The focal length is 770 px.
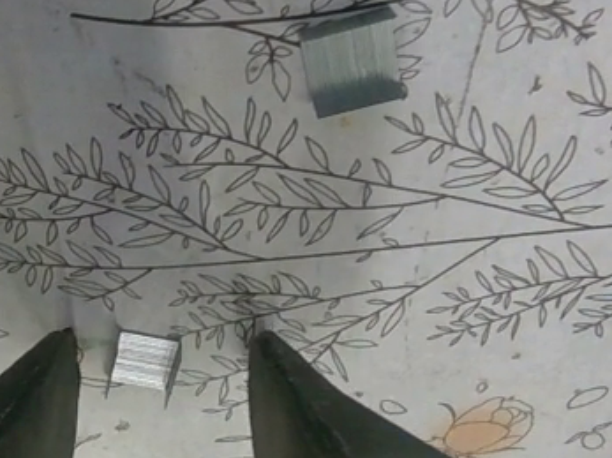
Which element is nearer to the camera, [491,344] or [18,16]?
[18,16]

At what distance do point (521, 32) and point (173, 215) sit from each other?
0.062 meters

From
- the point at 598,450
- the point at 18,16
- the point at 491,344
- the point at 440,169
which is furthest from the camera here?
the point at 598,450

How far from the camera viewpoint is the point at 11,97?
0.117 m

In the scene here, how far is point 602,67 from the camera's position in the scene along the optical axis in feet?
0.421

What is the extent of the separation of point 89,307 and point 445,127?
72mm

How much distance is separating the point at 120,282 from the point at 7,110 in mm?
39

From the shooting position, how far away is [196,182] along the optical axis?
130 mm

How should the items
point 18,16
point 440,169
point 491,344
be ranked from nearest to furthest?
point 18,16, point 440,169, point 491,344

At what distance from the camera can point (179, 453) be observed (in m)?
0.166

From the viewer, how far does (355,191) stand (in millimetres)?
135

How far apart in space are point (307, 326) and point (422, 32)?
0.195 feet

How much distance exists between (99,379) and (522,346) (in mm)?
85

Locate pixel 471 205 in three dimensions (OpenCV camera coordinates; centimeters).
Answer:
(2.8, -0.4, 13.9)

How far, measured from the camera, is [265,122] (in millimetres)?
126

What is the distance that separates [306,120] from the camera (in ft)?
0.415

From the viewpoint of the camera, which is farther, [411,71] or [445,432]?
[445,432]

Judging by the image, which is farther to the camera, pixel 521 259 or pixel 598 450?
pixel 598 450

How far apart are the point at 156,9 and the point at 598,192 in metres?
0.081

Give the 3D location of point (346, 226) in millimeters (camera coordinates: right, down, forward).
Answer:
(6, 0, 139)

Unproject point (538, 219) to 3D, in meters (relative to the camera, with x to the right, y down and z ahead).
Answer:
(0.040, -0.002, 0.143)

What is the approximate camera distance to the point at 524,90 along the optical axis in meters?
0.129

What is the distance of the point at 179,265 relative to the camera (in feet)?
0.455
